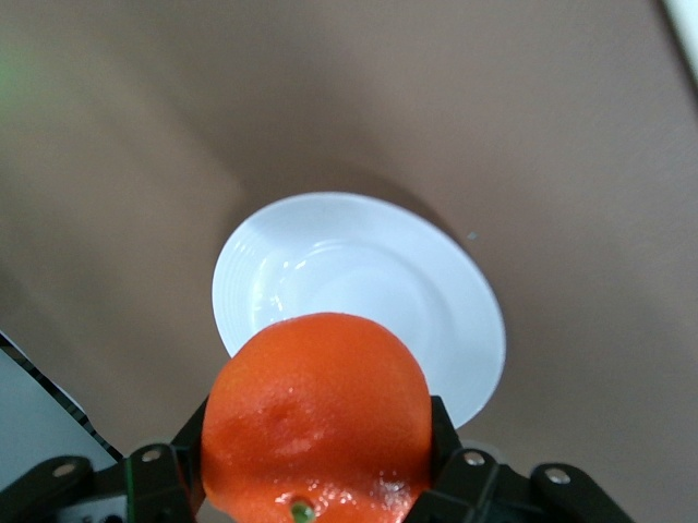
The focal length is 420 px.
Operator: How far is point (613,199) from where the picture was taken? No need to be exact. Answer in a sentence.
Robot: I'd say 24 cm.
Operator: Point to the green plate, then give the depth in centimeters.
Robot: I'd need a view that shows the green plate, and this one doesn't.
